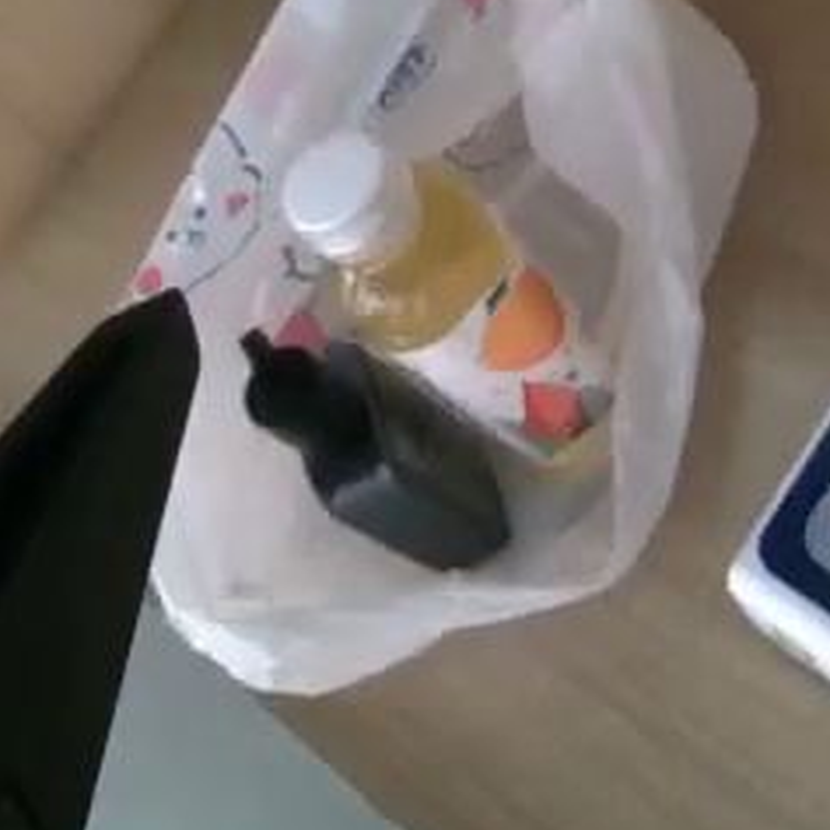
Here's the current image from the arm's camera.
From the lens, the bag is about 20.1 inches away.
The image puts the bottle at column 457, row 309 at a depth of 15.4 inches.
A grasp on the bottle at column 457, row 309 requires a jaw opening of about 2.4 inches.
